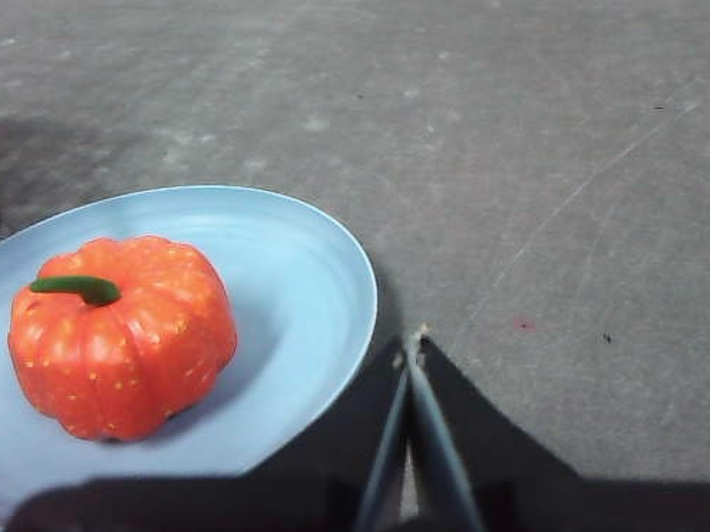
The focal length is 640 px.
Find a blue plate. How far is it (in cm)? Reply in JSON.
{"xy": [299, 276], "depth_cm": 32.3}
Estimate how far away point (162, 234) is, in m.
0.35
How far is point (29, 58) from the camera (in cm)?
58.3
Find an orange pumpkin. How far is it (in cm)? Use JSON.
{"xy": [122, 337], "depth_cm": 22.4}
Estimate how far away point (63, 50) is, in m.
0.60
